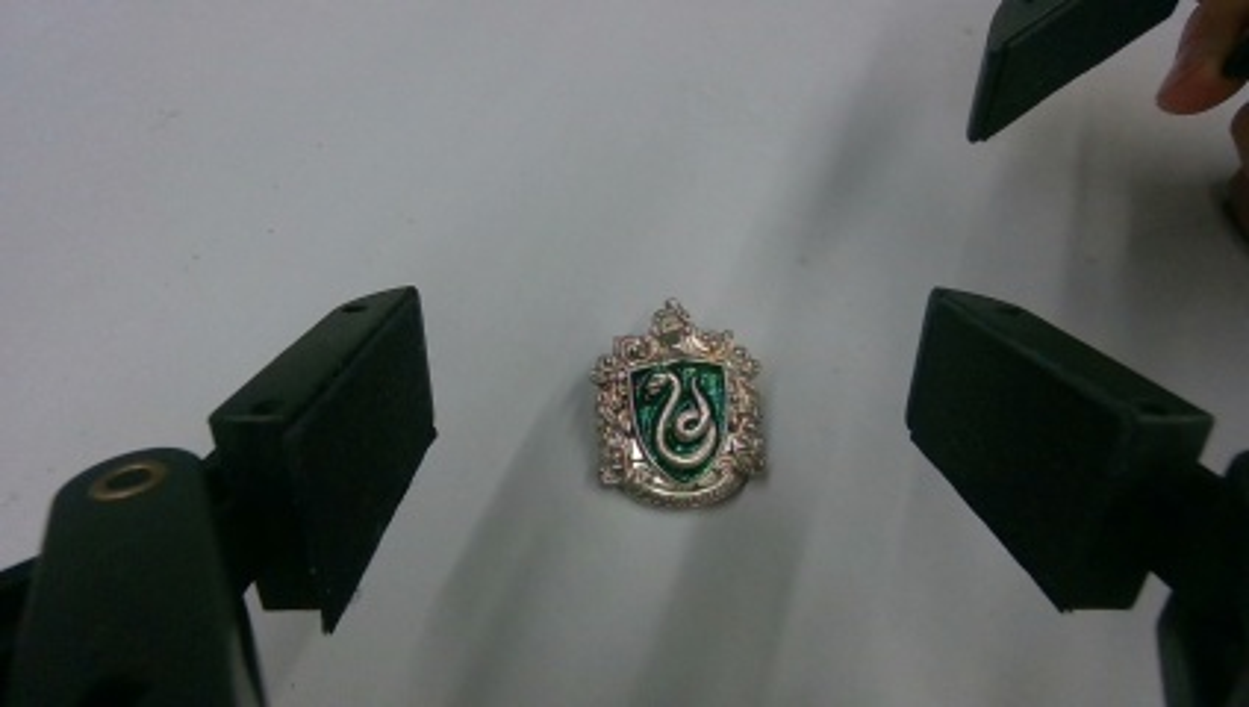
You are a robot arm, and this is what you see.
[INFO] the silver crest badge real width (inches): 1.2
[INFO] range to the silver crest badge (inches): 4.9
